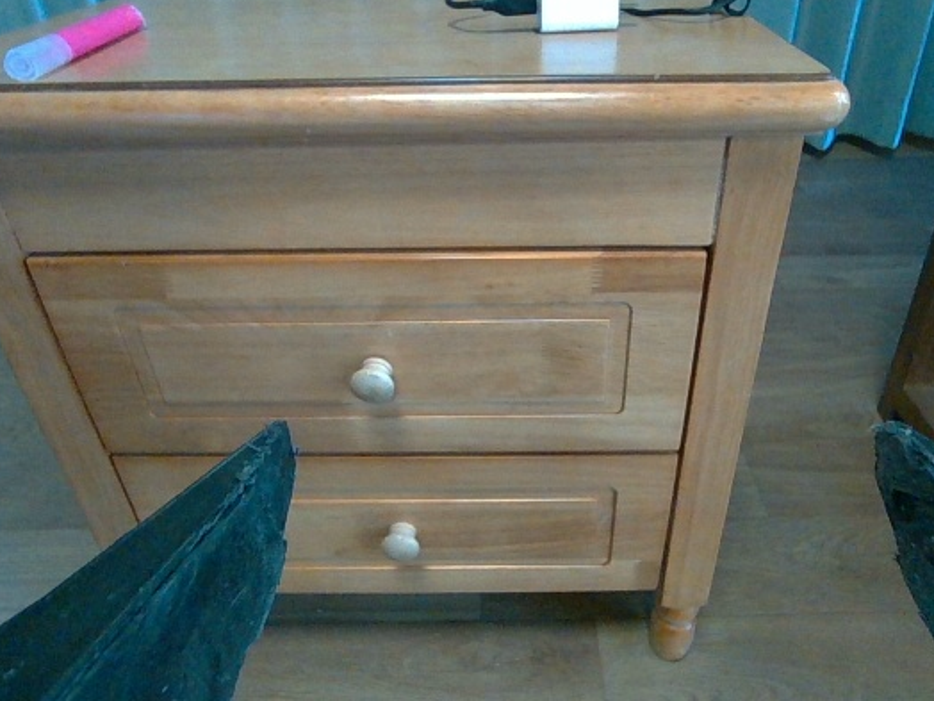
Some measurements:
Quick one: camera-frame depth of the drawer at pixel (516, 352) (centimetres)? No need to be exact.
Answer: 41
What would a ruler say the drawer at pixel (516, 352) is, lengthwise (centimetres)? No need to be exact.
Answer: 37
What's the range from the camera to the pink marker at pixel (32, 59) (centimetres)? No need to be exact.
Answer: 33
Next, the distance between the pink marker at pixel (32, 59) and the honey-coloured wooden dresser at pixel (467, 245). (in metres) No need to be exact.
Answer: 0.23
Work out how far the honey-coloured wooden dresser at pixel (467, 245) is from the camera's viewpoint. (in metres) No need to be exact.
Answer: 0.38
